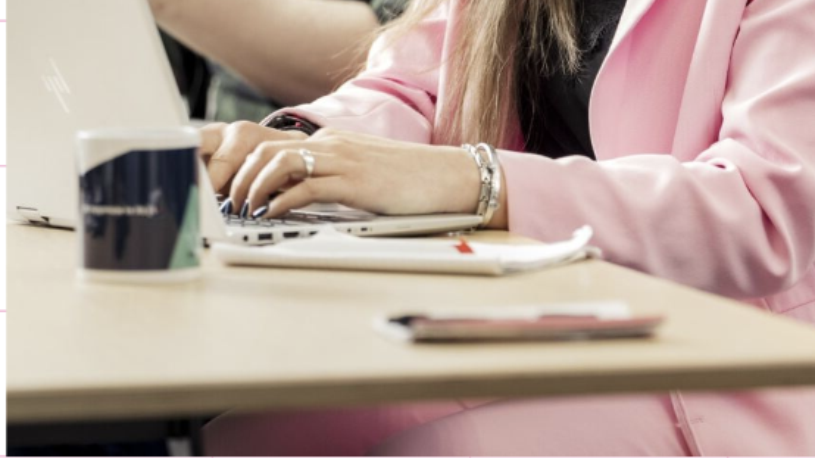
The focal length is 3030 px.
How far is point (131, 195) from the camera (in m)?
1.85
